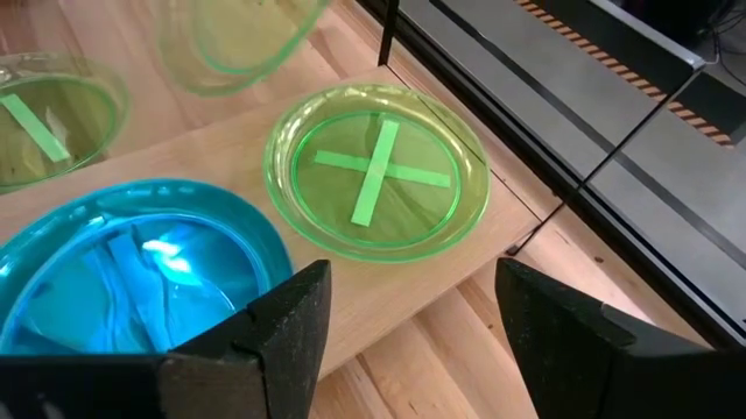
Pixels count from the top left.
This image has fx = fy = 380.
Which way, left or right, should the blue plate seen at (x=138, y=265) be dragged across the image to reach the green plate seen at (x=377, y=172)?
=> Right.
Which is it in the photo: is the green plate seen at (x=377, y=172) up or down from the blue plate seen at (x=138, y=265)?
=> Up.
